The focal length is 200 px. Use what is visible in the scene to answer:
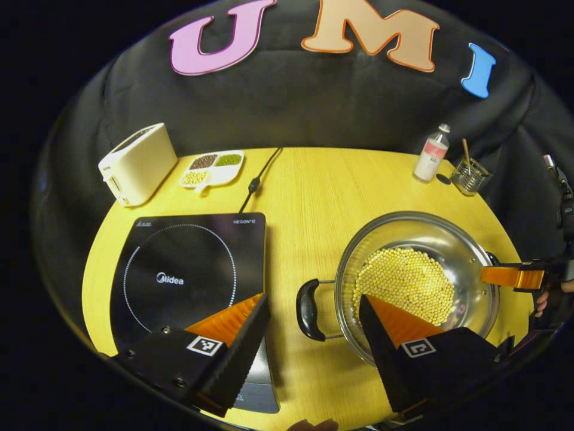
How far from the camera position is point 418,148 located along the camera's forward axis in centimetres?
46.7

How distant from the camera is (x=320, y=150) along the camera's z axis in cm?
50.8

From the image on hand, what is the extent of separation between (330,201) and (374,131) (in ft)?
0.965

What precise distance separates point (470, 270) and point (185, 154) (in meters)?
0.775

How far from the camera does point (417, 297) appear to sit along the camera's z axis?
19.8 cm

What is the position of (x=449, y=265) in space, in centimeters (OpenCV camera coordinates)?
(25.6, 9.1, 21.3)

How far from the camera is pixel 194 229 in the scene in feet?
0.890

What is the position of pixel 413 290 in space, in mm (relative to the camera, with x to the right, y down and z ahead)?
(176, 121, 209)

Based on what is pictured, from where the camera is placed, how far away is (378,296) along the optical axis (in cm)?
21.0

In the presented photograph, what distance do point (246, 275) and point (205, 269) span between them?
0.184 feet

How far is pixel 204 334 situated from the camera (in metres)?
0.083

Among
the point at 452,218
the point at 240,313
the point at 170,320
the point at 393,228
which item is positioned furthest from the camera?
the point at 452,218

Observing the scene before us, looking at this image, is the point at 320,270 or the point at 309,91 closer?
the point at 320,270

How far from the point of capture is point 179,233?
0.873 feet

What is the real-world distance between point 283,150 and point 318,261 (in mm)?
373

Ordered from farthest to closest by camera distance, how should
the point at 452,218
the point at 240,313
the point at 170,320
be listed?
the point at 452,218 > the point at 170,320 > the point at 240,313

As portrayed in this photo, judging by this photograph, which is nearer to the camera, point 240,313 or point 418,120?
point 240,313

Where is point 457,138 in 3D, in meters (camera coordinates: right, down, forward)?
(0.550, -0.307, 0.394)

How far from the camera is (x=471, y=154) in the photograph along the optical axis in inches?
16.68

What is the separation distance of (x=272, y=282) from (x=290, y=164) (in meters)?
0.326

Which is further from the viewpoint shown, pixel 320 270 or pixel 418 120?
pixel 418 120

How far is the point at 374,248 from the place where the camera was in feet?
0.811

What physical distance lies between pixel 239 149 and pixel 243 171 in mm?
131
